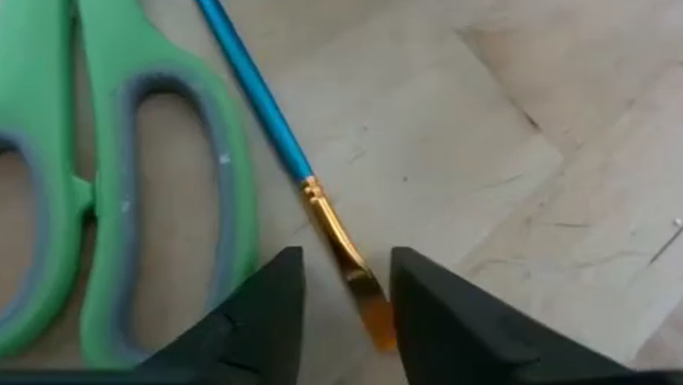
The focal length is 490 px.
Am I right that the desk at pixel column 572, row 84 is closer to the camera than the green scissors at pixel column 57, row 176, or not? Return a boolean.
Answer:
false
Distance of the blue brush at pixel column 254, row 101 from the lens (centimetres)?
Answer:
9.8 centimetres
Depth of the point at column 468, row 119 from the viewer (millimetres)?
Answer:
109 millimetres
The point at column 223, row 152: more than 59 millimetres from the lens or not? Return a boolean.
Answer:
true
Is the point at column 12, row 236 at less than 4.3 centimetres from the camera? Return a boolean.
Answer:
false
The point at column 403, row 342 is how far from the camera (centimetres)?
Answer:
9.5 centimetres
